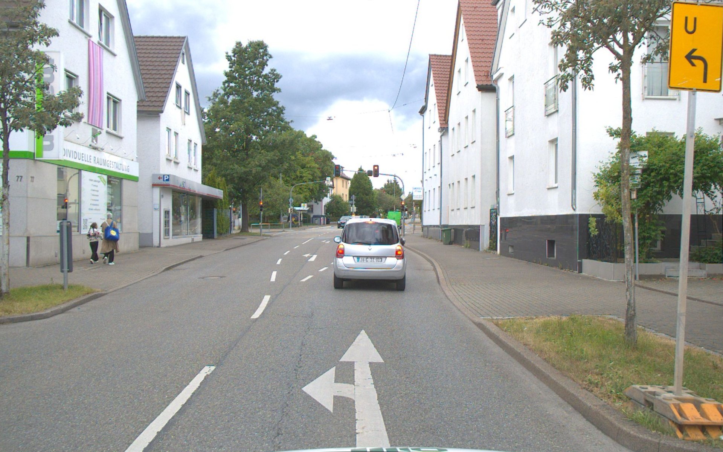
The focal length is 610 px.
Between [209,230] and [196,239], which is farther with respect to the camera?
[209,230]

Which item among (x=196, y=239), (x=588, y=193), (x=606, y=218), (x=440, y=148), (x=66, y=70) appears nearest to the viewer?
(x=606, y=218)

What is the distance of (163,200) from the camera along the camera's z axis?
31198 millimetres

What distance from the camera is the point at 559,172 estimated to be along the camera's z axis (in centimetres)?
1843

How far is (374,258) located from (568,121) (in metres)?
7.98

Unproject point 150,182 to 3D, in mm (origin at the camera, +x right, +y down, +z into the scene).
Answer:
(-11103, -1928, 31062)

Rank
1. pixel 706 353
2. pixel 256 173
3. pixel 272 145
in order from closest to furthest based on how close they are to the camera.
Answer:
1. pixel 706 353
2. pixel 256 173
3. pixel 272 145

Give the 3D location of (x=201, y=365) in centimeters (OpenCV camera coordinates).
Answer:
(-179, 147, 656)

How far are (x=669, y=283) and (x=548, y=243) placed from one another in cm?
542

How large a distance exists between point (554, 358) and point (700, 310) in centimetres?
495

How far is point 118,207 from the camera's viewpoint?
84.1 feet

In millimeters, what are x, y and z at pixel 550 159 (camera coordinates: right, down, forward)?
(5771, -1879, 19153)

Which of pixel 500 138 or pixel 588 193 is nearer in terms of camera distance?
pixel 588 193

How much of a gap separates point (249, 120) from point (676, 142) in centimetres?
4537

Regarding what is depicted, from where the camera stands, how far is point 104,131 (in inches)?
927

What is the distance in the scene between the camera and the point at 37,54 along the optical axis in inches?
409

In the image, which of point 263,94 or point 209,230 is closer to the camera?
point 209,230

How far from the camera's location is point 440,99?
41.4 m

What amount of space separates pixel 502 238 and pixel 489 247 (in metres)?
2.45

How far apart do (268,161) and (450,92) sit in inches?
933

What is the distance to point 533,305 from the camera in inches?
436

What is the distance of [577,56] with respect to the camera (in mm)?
7584

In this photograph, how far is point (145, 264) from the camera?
21.0 metres
